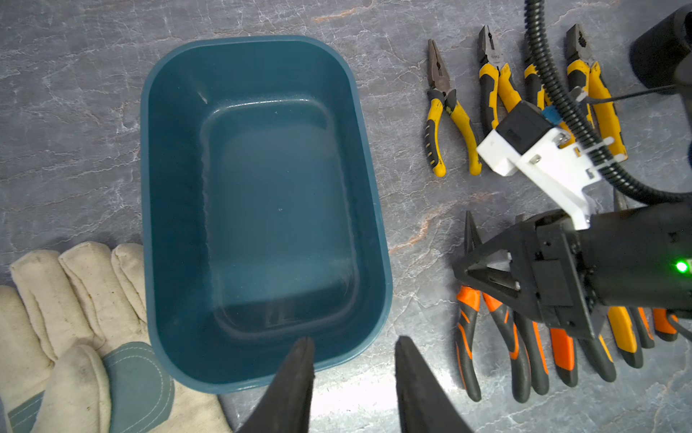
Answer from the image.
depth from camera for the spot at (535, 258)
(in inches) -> The camera is 6.2 in from the spot at (535, 258).
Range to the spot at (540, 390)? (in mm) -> The camera is 232 mm from the spot at (540, 390).
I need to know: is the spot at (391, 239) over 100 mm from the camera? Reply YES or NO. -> YES.
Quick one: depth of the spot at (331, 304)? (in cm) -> The camera is 23.0 cm from the spot at (331, 304).
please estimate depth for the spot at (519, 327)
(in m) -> I'd estimate 0.236 m.
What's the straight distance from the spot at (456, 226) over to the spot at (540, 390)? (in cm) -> Best guess: 16.3 cm.
